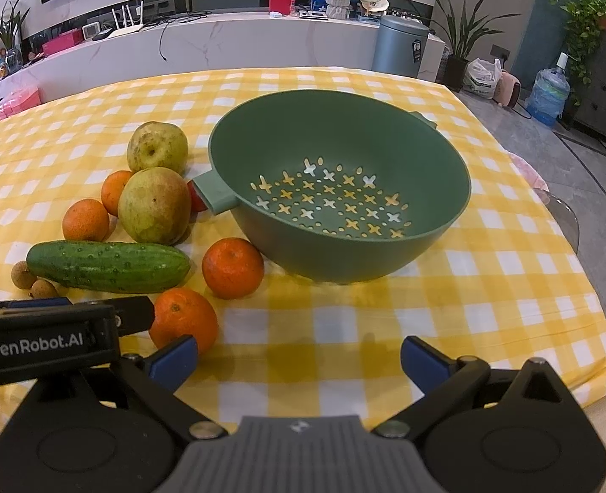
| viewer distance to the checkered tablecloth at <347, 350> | 202 mm |
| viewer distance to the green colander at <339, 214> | 276 mm |
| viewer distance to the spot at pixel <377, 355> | 201 mm |
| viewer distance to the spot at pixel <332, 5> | 1372 mm |
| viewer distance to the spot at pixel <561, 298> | 240 mm |
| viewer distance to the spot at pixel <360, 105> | 276 mm |
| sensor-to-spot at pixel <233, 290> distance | 207 mm |
